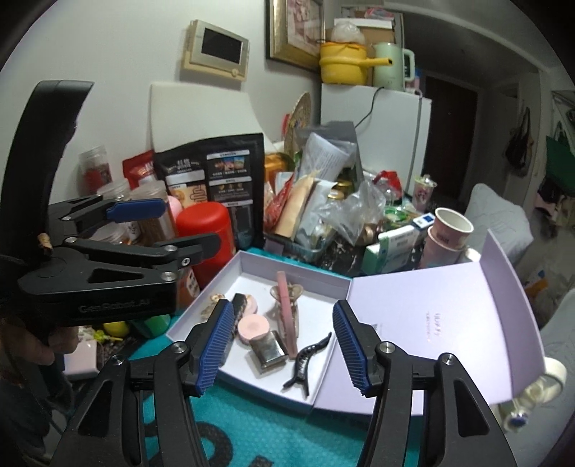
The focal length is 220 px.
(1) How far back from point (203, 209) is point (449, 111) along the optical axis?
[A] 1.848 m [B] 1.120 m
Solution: A
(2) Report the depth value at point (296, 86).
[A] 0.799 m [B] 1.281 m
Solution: A
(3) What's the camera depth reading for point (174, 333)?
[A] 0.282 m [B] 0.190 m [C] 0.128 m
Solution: A
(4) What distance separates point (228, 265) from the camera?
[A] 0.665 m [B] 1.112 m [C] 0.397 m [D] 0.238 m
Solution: C
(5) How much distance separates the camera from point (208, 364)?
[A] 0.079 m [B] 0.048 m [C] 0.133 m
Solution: A
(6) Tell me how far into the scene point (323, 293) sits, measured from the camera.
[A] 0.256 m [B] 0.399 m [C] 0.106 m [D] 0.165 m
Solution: B
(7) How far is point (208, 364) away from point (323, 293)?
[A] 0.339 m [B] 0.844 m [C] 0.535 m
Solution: A
